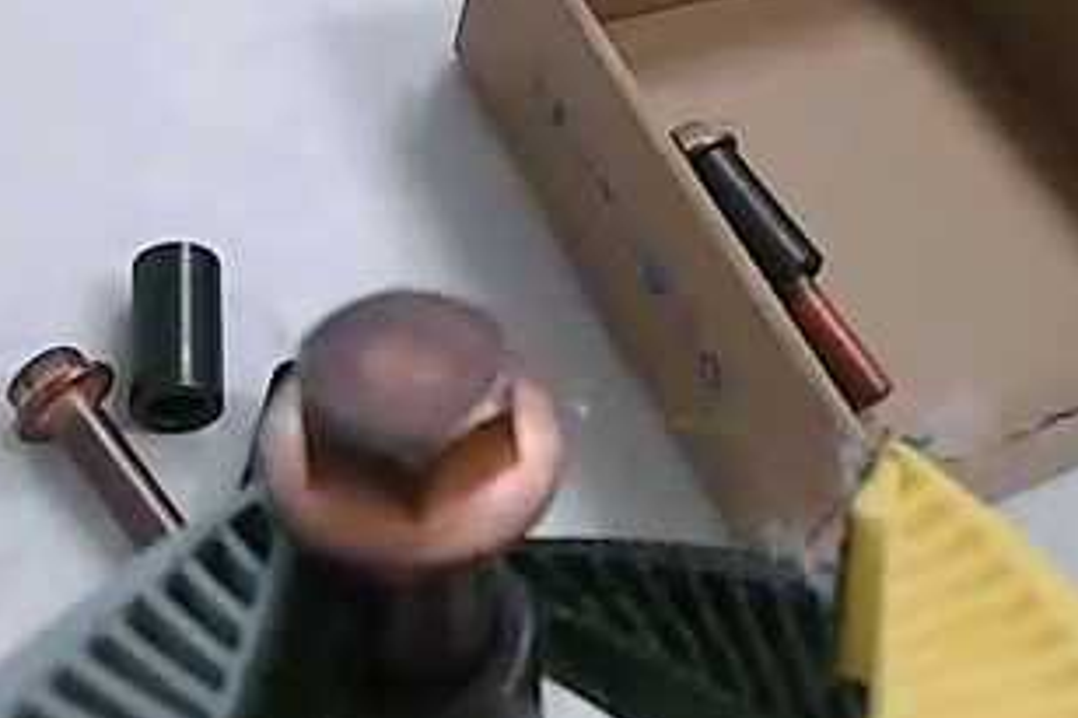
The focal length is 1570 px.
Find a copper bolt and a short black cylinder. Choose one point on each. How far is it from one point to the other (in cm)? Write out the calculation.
Copper bolt: pixel (61, 390), depth ≈ 33.6 cm
Short black cylinder: pixel (176, 390), depth ≈ 33.8 cm
Offset across the image ≈ 2.4 cm
Depth offset = 33.8 − 33.6 = 0.2 cm
Total distance = √(offset across the image² + depth offset²) = √(2.4² + 0.2²) = 2.4 cm
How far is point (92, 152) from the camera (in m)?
0.393
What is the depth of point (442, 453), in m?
0.110
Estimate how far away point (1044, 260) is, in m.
0.438
